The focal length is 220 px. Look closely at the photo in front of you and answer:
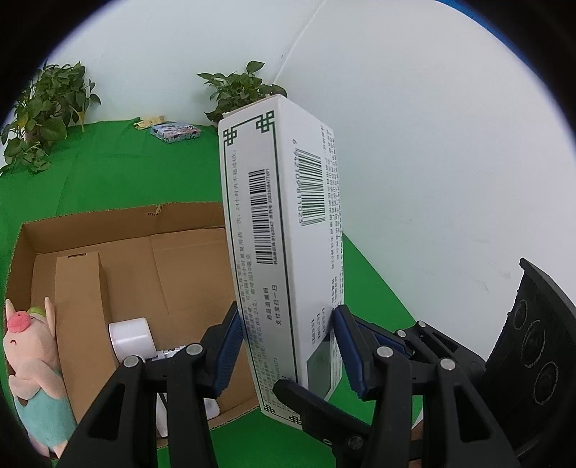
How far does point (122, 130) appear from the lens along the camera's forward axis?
625 mm

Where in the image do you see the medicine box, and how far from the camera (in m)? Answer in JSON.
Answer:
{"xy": [284, 230], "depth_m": 0.086}

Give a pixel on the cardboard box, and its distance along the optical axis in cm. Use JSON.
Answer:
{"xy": [119, 230], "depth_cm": 31.9}

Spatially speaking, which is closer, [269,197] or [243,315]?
[269,197]

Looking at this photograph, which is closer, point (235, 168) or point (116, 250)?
point (235, 168)

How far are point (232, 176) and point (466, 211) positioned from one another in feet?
2.066

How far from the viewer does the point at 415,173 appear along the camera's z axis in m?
0.556

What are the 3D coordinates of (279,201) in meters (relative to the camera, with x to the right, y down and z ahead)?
(-0.004, -0.018, 0.085)

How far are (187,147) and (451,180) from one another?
929 mm

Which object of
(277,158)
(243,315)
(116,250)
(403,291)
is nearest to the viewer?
(277,158)

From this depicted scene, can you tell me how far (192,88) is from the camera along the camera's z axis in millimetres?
802

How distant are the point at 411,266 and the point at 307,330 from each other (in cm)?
63.0

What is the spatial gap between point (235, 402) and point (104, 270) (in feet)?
1.012

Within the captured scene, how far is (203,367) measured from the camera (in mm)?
71

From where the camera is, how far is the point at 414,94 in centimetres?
48.7

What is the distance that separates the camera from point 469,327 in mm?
457

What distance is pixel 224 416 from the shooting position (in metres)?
0.211

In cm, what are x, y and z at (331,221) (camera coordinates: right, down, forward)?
(2.2, -1.4, 11.4)

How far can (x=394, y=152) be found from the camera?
0.594 meters
